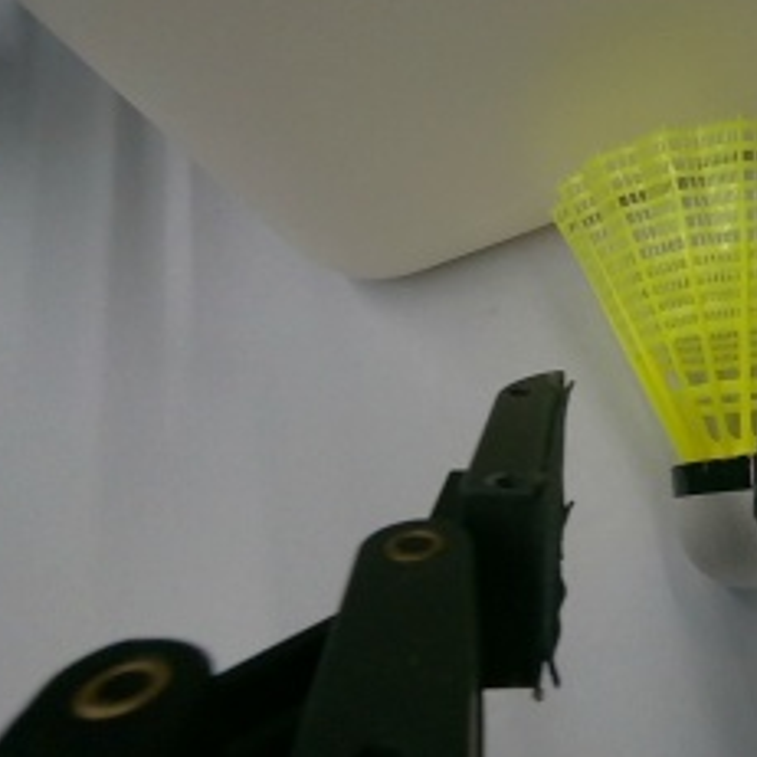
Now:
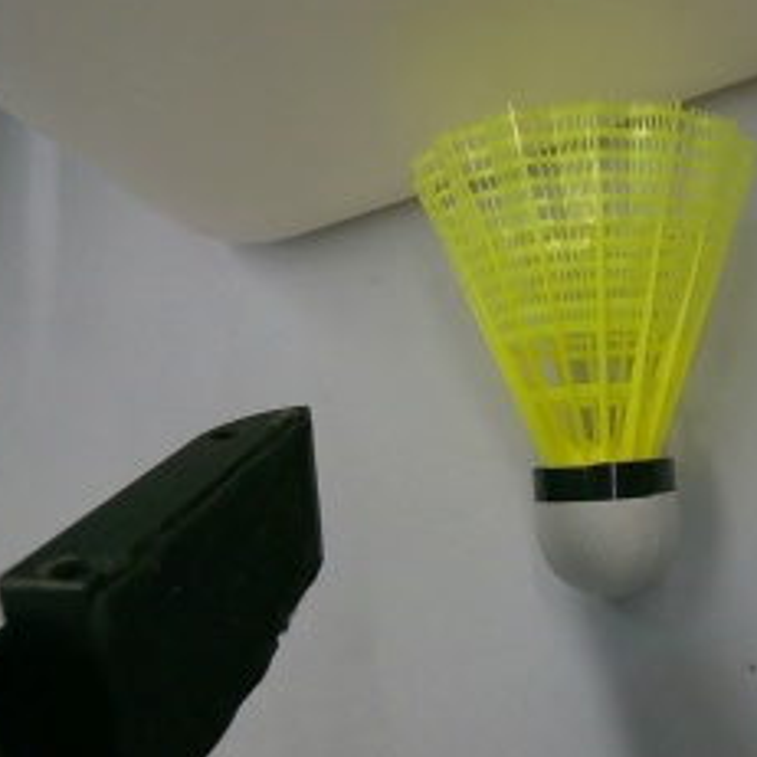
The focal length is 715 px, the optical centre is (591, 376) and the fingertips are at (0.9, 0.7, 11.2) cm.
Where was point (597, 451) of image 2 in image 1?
[738, 444]
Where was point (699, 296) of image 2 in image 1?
out of view
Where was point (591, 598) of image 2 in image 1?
[723, 591]
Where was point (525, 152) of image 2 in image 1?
[675, 166]
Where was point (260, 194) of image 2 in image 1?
[399, 228]
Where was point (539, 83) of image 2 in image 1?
[668, 115]
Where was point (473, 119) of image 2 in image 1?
[624, 141]
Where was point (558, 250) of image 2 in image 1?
[705, 254]
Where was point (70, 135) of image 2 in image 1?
[226, 166]
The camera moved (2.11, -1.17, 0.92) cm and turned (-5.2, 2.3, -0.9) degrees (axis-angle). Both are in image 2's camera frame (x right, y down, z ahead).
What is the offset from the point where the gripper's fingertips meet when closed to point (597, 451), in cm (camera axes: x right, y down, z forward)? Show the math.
Same point in image 1: (738, 444)
Lens distortion: small
Without the rotation = (738, 444) rotated by (5.2, -2.3, 0.9) degrees = (707, 381)
Parallax in x = 707 - 597 = 110 px
Pixels from centre = 707 - 591 = 116 px
Depth = (focal length * move right - pixels from centre * move ahead) / parallax = (715 * 2.11 - 116 * 0.92) / 110 = (1508.65 - 106.72) / 110 = 1401.93 / 110 = 12.7 cm
Right of the camera = (x - centre x) * depth / focal length = (597 - 591) * 12.7 / 715 = 0.1 cm
Down from the camera = (y - centre y) * depth / focal length = (451 - 376) * 12.7 / 715 = 1.3 cm
From the fingertips = (right, down, depth) - fingertips = (0.1, 1.3, 12.7) - (0.9, 0.7, 11.2) = (-0.8, 0.6, 1.5) cm
Between the fingers? maybe
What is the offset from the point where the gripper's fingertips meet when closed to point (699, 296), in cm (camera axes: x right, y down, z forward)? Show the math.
Same point in image 1: out of view, so can't triangulate
Estimated depth ≈ 12.8 cm
Right of the camera = (x - centre x) * depth / focal length = (699 - 591) * 12.8 / 715 = 1.9 cm
Down from the camera = (y - centre y) * depth / focal length = (296 - 376) * 12.8 / 715 = -1.4 cm
From the fingertips = (right, down, depth) - fingertips = (1.9, -1.4, 12.8) - (0.9, 0.7, 11.2) = (1.0, -2.1, 1.6) cm
Between the fingers? no
